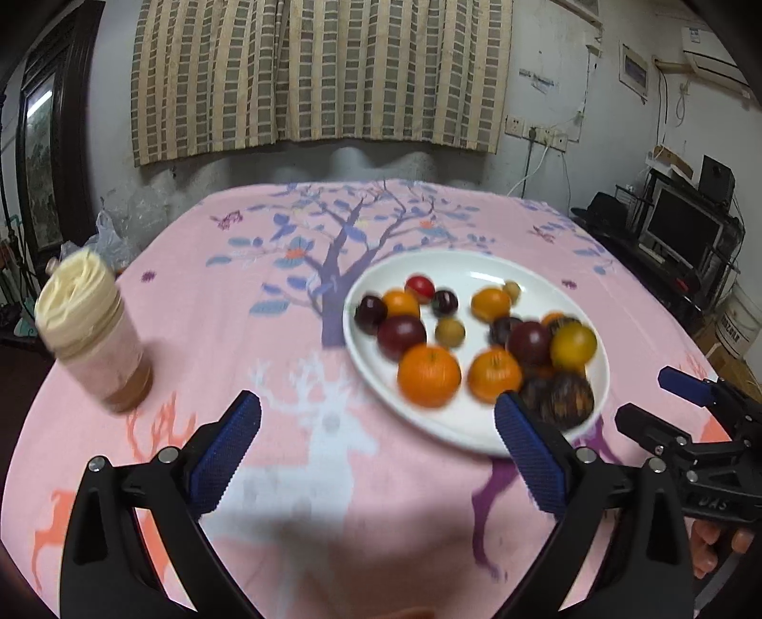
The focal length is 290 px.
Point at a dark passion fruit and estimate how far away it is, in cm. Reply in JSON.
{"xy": [567, 398], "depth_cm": 15.9}
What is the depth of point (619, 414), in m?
0.132
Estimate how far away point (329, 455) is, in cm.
17.8
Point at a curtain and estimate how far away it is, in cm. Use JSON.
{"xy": [324, 72], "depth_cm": 68.1}
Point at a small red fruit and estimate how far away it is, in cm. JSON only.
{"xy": [419, 286], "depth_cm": 29.0}
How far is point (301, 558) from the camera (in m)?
0.120
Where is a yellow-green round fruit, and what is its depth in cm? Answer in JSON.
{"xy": [573, 344], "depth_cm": 17.5}
